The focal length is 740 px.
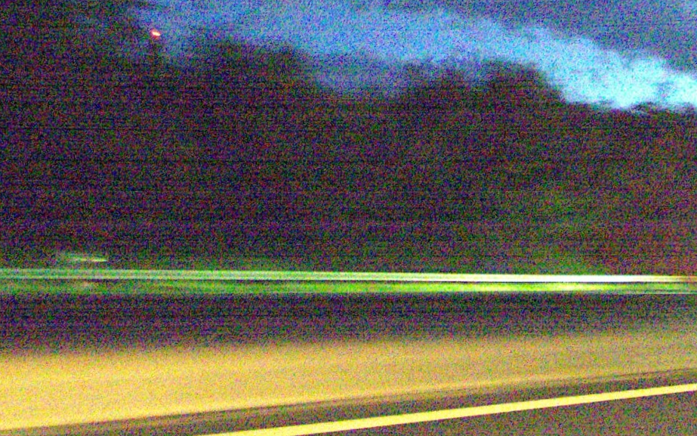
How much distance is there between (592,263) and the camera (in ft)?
141

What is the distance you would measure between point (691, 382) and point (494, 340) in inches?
98.1

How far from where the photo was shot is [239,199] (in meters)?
32.9

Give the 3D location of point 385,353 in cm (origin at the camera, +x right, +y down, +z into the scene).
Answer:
(41, 145, 825)

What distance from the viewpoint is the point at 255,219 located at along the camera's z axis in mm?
34106

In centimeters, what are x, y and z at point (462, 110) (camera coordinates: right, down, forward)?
(621, -561, 4126)

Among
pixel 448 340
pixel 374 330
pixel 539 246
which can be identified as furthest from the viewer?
pixel 539 246

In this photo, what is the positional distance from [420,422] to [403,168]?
30.6 meters

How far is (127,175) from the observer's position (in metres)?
29.5

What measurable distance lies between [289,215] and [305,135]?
3.58 m

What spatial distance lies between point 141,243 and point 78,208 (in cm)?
283

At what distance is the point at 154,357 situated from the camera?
6.87m

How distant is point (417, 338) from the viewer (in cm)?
854

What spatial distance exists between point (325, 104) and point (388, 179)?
4.78 m

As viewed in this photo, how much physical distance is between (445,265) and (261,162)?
10.4 meters

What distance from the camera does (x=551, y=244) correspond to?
142 ft

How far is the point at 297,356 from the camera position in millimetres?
7713

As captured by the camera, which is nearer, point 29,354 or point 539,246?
point 29,354

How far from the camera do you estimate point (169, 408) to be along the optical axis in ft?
22.3

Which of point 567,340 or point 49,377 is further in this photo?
point 567,340

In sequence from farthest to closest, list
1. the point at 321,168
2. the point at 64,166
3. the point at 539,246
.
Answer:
the point at 539,246 → the point at 321,168 → the point at 64,166

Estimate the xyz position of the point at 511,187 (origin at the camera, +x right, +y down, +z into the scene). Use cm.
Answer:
(945, -164, 4366)

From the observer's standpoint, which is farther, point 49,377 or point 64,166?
point 64,166
